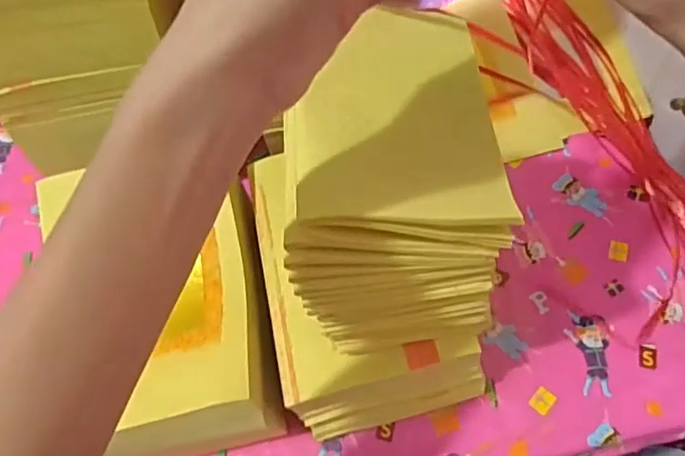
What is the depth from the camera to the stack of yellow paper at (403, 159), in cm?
36.8
